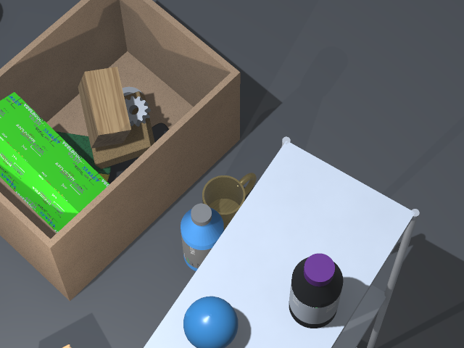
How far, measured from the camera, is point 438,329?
1.862 metres

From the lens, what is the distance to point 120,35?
2010 millimetres

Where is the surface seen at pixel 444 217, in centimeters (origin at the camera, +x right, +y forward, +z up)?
(33.6, 194.0, -6.8)

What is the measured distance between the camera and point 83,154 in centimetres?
193.0

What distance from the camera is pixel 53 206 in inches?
68.16

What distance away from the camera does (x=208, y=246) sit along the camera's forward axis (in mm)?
1805

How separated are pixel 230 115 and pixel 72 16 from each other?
11.13 inches

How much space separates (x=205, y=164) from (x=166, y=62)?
17.5cm

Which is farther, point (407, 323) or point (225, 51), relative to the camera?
point (225, 51)

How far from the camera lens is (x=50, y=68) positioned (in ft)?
6.231

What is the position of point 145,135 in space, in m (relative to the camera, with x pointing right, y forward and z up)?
(-0.133, 1.885, 0.059)

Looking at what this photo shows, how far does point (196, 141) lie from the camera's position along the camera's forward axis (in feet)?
6.066

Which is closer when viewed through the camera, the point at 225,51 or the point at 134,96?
the point at 134,96

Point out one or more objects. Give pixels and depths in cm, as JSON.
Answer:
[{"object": "gear", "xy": [141, 112], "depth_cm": 187.7}, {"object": "ball", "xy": [210, 322], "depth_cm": 123.7}]

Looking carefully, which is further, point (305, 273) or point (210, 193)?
point (210, 193)

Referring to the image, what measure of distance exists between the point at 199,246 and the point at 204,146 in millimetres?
172

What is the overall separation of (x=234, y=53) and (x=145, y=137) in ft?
0.893

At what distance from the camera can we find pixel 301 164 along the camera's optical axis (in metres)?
1.373
